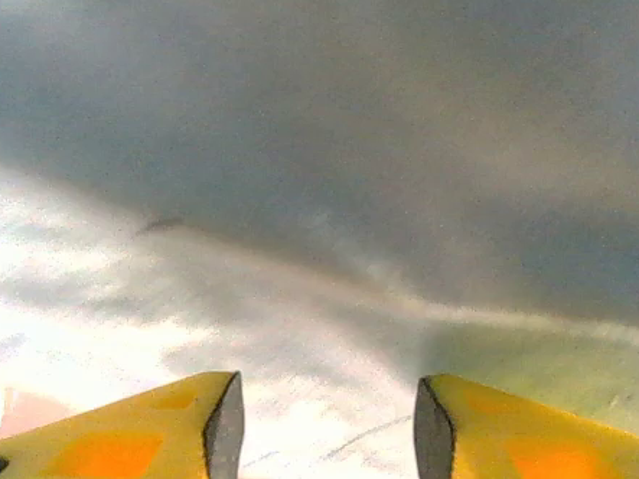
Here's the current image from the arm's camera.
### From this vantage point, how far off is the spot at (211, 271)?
roughly 93 millimetres

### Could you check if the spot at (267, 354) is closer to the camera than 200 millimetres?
yes

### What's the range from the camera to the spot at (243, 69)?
roughly 59 millimetres

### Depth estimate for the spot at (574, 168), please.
roughly 64 millimetres

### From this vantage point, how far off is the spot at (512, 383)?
roughly 108 millimetres

